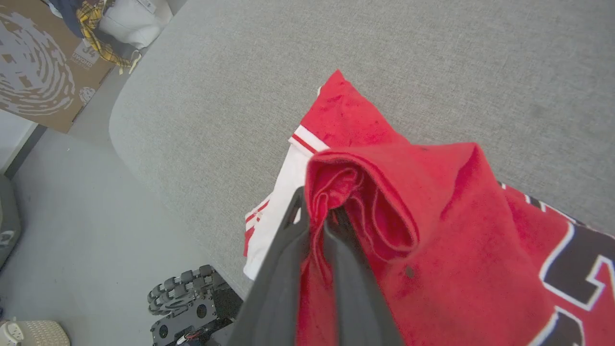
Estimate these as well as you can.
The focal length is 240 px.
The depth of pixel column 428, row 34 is 21 centimetres.
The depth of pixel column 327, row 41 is 24 centimetres.
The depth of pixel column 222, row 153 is 26 centimetres.
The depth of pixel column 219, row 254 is 24 centimetres.
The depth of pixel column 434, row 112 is 18 centimetres.
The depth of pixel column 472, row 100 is 18 centimetres.
